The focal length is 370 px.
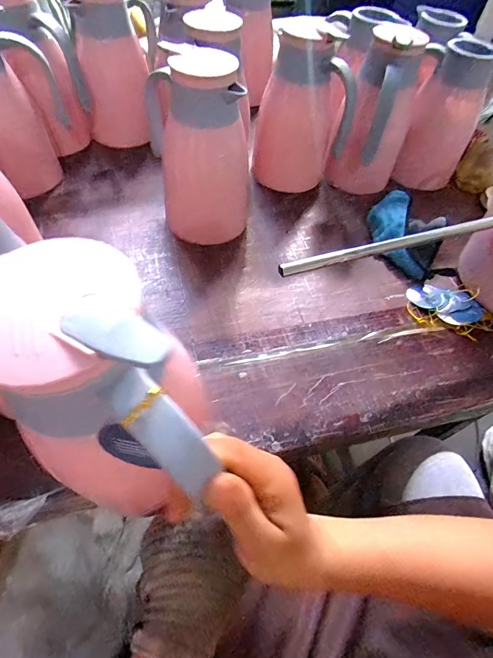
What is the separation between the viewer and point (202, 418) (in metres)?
0.31

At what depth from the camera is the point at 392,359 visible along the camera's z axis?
52.1 centimetres

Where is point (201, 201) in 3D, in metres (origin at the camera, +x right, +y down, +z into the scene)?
(-0.070, -0.200, 0.579)

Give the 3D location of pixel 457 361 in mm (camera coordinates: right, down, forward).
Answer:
(298, 45, 522)

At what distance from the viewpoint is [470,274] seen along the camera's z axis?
0.60 meters

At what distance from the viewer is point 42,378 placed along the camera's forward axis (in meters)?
0.16

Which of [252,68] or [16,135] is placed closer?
[16,135]

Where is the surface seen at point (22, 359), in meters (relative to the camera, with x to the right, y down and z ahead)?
(-0.097, 0.013, 0.160)

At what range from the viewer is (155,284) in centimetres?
56.6

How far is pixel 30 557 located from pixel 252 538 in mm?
689

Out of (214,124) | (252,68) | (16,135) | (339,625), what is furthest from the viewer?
(252,68)

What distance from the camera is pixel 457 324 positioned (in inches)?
21.64

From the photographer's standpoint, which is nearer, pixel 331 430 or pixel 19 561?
pixel 331 430

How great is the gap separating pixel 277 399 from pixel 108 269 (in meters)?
0.32

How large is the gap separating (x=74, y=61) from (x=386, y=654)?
0.96m

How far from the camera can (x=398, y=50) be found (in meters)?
0.55

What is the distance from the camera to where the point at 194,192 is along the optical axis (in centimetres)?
57.1

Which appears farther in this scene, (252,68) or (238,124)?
(252,68)

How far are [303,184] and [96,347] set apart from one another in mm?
731

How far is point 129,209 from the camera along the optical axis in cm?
69.8

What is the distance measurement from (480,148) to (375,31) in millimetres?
316

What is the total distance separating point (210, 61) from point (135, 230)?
0.28m

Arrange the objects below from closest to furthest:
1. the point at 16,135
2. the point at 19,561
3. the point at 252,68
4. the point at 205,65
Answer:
1. the point at 205,65
2. the point at 16,135
3. the point at 19,561
4. the point at 252,68
